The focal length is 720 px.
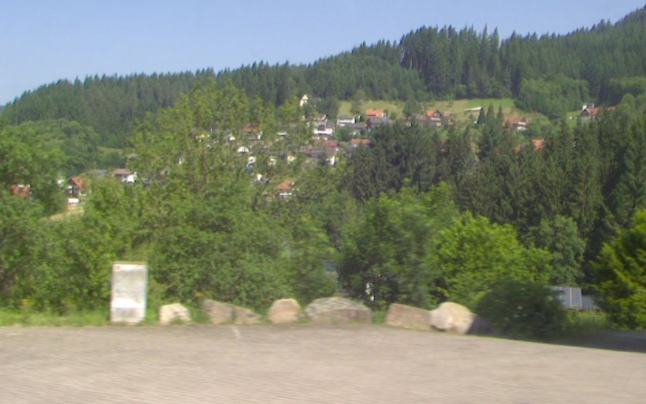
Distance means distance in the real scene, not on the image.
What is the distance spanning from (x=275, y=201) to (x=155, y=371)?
103 feet

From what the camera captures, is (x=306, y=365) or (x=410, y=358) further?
(x=410, y=358)

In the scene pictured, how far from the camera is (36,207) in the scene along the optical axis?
20.4 meters

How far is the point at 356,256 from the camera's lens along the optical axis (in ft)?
109

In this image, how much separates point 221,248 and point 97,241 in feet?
14.7

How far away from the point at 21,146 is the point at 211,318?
10.4m

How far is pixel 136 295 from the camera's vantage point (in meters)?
13.7

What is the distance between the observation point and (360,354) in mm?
10487

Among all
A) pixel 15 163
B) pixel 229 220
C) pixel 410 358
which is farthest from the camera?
pixel 229 220

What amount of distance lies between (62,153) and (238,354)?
13220mm

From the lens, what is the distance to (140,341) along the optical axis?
11188 millimetres

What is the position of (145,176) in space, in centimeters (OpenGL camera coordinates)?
(-863, 119, -3567)

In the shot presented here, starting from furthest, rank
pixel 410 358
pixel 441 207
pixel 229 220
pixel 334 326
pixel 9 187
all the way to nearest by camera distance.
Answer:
pixel 441 207
pixel 229 220
pixel 9 187
pixel 334 326
pixel 410 358

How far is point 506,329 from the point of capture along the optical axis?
1869 cm

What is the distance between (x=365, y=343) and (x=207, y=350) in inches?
105

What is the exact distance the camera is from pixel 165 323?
13597 mm

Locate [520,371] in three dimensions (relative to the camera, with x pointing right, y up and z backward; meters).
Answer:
(2.64, -2.18, -9.54)

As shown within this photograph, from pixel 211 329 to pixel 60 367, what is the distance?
14.0 ft

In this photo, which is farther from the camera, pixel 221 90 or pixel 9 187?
pixel 221 90

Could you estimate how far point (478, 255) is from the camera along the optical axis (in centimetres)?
2881

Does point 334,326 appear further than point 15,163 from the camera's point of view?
No

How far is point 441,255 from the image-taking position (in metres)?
29.2

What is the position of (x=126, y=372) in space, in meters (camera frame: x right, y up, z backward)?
(-2.36, -1.97, -8.68)
